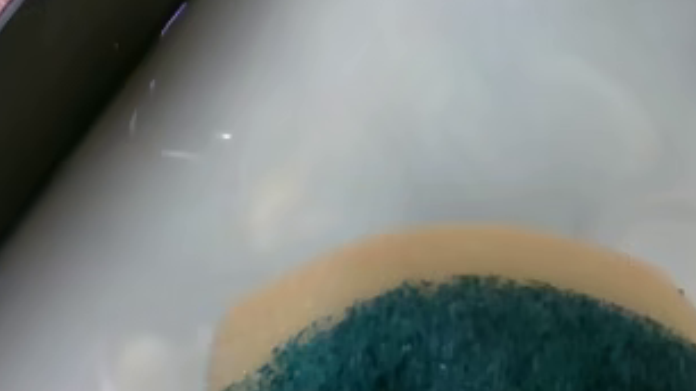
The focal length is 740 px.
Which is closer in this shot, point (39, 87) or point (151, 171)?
point (39, 87)

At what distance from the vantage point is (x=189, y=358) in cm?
14.2

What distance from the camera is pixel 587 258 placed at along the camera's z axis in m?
0.150

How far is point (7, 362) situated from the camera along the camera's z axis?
0.453ft

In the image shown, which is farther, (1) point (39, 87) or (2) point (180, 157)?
(2) point (180, 157)

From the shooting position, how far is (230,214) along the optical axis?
14.2 cm

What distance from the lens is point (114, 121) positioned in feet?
0.458

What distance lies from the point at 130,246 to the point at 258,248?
2.2 centimetres

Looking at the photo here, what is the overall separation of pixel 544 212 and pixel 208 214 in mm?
66

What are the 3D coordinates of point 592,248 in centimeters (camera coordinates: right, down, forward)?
(5.2, 1.1, 15.0)

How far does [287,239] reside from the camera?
14.4 centimetres

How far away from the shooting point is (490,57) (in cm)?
14.8

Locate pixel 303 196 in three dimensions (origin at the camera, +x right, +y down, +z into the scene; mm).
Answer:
(-8, 0, 144)

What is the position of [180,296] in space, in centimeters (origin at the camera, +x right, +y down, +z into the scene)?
(-3.0, 1.9, 14.1)

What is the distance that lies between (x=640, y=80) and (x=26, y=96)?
0.112 m

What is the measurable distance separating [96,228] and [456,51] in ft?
0.241

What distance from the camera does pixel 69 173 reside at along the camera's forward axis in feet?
0.455

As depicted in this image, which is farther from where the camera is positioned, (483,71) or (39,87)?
(483,71)

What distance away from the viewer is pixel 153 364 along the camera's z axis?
0.141 metres

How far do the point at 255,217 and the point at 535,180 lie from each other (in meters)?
0.056

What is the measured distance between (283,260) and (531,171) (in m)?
0.052
